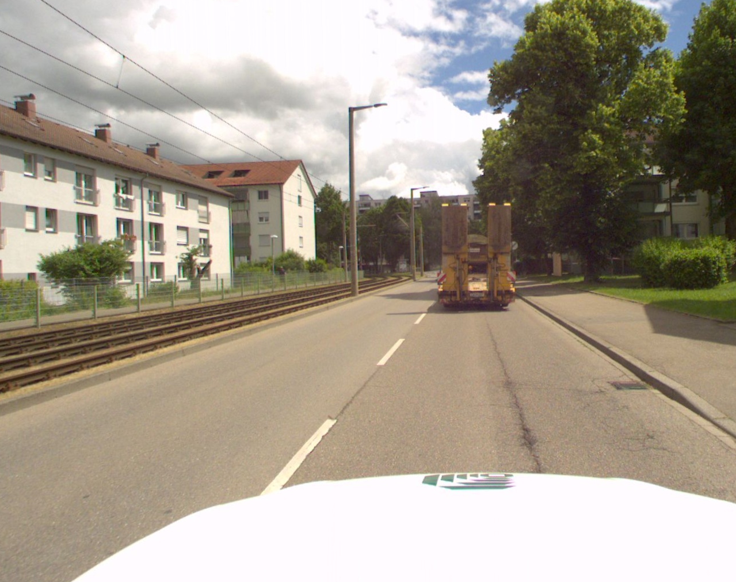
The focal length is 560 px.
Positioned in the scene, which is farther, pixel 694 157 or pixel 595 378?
pixel 694 157

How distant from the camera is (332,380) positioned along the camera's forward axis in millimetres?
7738

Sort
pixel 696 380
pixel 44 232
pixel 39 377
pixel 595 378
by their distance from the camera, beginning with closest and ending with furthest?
pixel 696 380 → pixel 595 378 → pixel 39 377 → pixel 44 232

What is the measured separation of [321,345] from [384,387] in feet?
13.7

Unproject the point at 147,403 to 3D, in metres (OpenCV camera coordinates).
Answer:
(-2.40, 1.24, 6.89)

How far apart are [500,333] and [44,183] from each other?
29244mm

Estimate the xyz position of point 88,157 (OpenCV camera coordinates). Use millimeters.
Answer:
(-15622, -7676, 34981)

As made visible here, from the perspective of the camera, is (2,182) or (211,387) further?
(2,182)

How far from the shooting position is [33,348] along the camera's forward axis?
46.1 feet

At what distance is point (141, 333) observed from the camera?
15.2m

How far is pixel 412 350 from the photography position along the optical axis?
9987 mm

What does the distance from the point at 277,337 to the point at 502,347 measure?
17.3 ft

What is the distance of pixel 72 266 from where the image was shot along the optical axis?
95.6ft

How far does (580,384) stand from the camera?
22.1 feet

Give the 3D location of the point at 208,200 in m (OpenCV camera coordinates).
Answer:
(-12.93, -7.66, 49.72)

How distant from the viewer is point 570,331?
1173cm

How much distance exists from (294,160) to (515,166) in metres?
50.6

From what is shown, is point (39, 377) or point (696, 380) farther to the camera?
point (39, 377)

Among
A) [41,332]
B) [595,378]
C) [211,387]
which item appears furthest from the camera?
[41,332]

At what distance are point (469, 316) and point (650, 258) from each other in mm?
12742

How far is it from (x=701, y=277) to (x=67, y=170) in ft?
109

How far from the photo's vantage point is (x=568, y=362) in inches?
324

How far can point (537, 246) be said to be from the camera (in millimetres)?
52746
